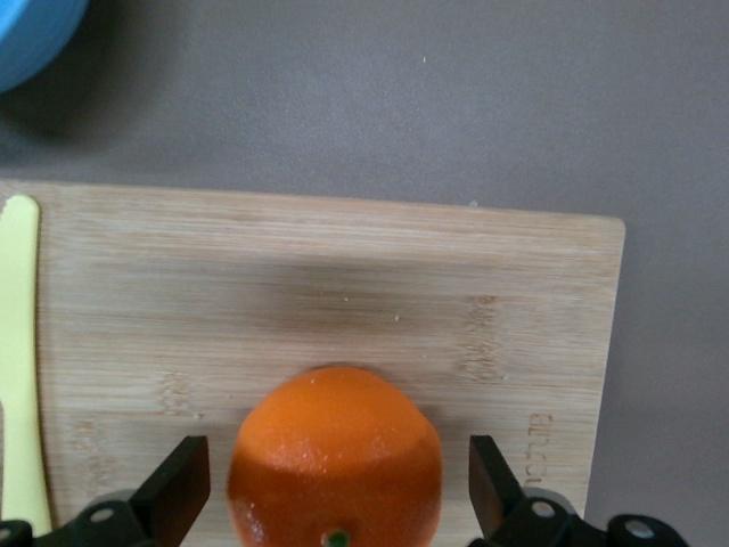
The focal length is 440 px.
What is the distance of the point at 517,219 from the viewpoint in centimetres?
17.5

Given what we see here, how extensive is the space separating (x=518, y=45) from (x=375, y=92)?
62 mm

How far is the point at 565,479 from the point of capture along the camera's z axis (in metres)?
0.192

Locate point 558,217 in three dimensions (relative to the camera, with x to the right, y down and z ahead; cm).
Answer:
(7.6, -2.4, 17.6)

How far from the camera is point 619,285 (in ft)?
0.641

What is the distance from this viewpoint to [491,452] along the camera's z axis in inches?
5.27

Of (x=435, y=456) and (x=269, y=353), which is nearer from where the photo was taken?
(x=435, y=456)

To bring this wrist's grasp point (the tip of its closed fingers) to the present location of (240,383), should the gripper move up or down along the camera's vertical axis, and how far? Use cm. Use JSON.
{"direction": "up", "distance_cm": 2.0}

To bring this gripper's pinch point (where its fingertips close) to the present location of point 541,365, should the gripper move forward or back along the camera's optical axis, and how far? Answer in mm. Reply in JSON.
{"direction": "forward", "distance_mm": 19}

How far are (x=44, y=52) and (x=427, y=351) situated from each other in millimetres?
168

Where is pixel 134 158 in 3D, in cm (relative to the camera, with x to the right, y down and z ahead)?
(-9.5, -4.8, 17.8)

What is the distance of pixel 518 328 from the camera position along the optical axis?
0.181 meters

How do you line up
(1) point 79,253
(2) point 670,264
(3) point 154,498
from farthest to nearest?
(2) point 670,264 > (1) point 79,253 > (3) point 154,498

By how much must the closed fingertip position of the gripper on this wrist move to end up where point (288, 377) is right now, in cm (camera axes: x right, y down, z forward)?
(-2.2, -2.2, 1.5)

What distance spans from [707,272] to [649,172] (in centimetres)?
5.4

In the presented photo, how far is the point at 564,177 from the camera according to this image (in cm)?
18.7

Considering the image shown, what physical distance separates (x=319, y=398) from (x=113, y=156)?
0.128 metres

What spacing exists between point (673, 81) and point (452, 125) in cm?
9.6

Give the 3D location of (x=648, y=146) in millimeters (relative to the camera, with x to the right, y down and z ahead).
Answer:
(120, -57, 187)

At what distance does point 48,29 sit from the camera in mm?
133

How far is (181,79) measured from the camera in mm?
174

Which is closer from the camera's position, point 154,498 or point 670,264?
point 154,498

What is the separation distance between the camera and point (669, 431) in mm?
207

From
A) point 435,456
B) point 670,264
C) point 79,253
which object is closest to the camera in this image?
point 435,456

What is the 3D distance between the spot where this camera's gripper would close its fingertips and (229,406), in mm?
50
